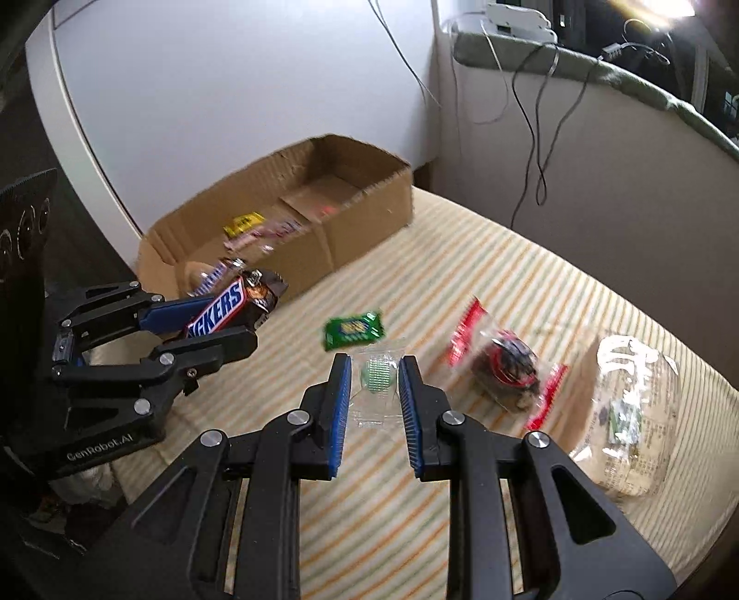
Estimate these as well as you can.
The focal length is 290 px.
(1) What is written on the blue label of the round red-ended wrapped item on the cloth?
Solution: It has no blue label; its wrapper is clear and red
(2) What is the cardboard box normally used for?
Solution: Storing or carrying things
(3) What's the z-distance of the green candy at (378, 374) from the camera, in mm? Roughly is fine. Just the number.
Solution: 121
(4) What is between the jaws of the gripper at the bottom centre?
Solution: A small clear packet with something green inside
